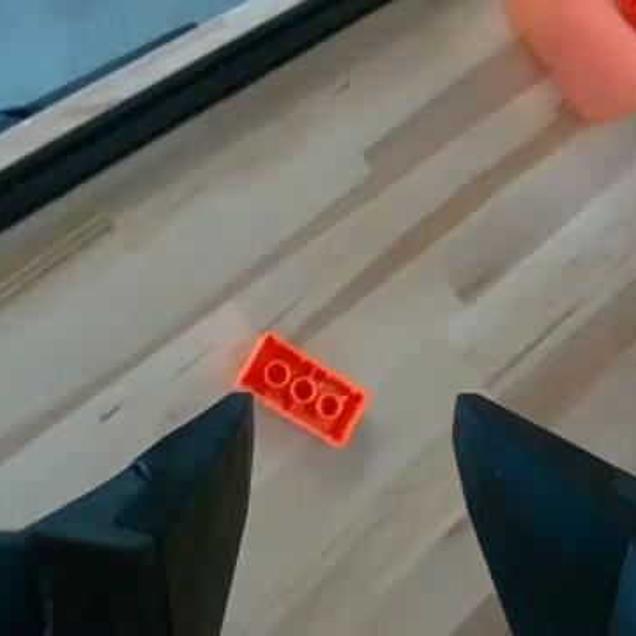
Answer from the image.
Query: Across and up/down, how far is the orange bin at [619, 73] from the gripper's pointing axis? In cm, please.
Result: 18.3 cm right, then 8.2 cm up
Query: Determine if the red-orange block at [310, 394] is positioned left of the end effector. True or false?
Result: True
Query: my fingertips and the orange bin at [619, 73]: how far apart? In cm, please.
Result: 35.5 cm
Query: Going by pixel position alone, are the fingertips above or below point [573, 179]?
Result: Below
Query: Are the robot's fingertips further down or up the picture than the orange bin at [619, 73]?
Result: Down
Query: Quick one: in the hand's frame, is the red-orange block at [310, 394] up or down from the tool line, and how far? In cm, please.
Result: 8.2 cm down
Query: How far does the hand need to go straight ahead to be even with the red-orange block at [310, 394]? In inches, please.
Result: 6.8 in
